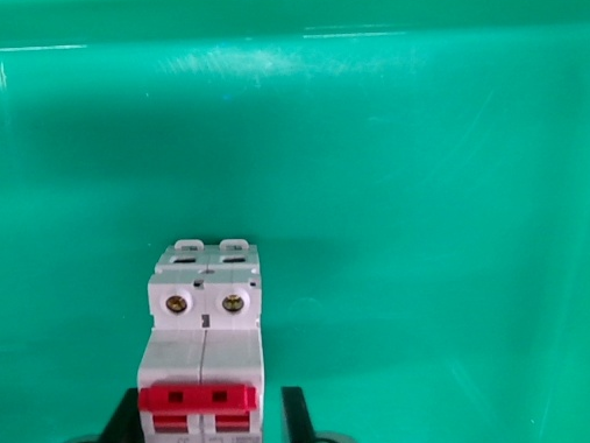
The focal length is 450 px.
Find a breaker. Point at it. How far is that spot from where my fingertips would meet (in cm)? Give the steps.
Where the fingertips would meet: at (213, 409), depth ≈ 16.4 cm
Breaker: at (203, 367), depth ≈ 13.1 cm
Ahead = object depth − fingertip depth = 13.1 − 16.4 = -3.3 cm
Right of the fingertips ≈ -0.1 cm
Down from the fingertips ≈ -2.4 cm
Distance = √(ahead² + right² + down²) = √((-3.3)² + (-0.1)² + (-2.4)²) = 4.1 cm
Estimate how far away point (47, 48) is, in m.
0.15
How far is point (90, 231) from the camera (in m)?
0.18
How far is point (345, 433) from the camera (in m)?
0.21
